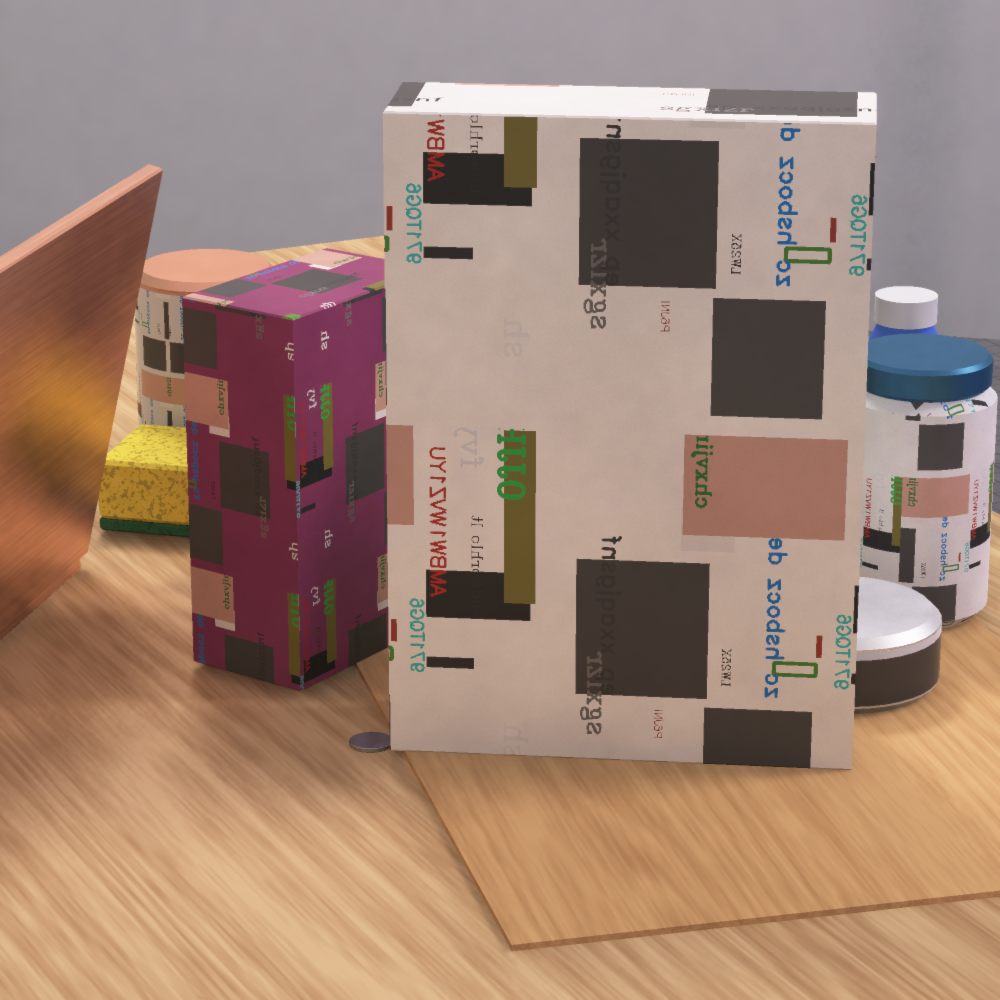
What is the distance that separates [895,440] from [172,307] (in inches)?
15.66

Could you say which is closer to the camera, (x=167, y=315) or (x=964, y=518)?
(x=964, y=518)

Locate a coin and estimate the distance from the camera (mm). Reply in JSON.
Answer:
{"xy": [370, 742], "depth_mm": 1411}

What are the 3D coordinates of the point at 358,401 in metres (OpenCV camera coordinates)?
(-0.062, -0.043, 1.456)

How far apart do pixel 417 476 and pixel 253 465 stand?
0.110 meters

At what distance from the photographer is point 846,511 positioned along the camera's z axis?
52.96 inches

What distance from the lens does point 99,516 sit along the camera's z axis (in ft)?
5.541

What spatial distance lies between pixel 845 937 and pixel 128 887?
0.274 m

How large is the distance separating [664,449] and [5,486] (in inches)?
12.07

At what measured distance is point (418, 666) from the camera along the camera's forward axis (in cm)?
138.7

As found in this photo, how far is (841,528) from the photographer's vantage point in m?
1.348

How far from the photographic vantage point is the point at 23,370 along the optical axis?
1.438m

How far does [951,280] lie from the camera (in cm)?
413.8

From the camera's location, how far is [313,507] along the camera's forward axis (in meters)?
1.444

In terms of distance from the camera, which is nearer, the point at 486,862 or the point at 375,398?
the point at 486,862

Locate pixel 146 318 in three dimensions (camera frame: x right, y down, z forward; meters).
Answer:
(-0.180, -0.092, 1.701)

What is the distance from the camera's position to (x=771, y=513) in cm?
134.9

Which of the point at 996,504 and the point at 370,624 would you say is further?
the point at 996,504
